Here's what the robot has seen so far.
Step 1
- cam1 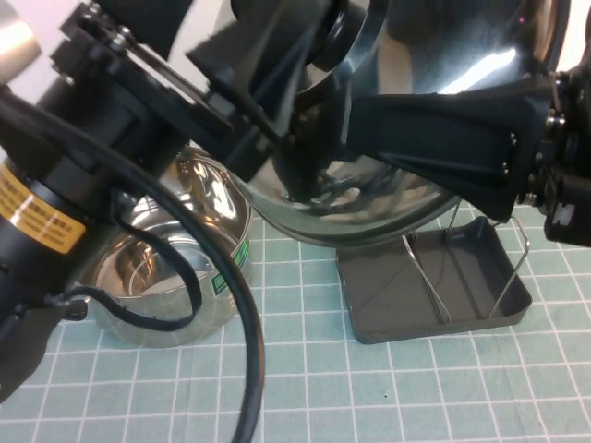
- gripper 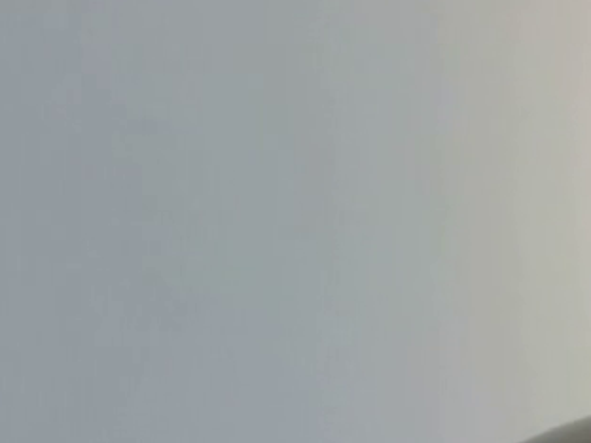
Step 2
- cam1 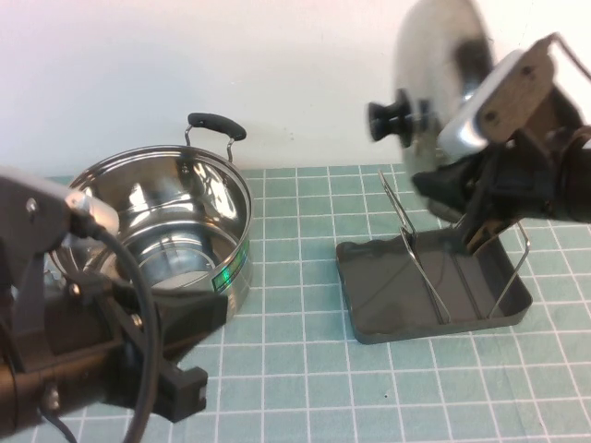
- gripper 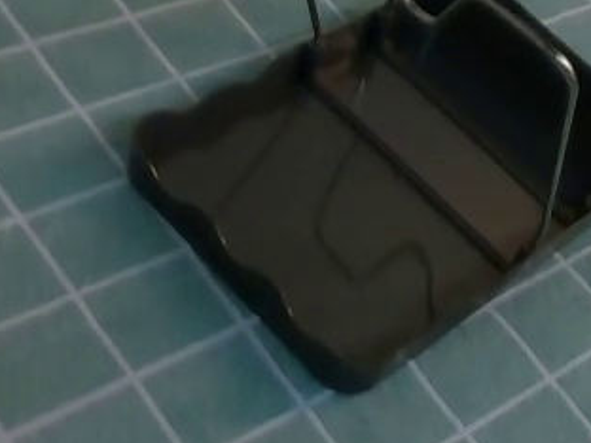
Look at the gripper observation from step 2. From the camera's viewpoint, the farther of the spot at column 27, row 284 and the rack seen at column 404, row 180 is the rack seen at column 404, row 180.
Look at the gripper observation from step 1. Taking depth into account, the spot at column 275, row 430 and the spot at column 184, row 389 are 35 millimetres apart.
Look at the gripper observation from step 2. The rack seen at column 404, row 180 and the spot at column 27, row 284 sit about 173 millimetres from each other.
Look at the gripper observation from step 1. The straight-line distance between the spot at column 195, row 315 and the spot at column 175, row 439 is 39 millimetres.
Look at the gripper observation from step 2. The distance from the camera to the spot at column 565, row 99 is 560 millimetres.
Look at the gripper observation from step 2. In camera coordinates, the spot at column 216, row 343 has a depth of 441 millimetres.
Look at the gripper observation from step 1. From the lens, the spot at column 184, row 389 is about 352 millimetres away.
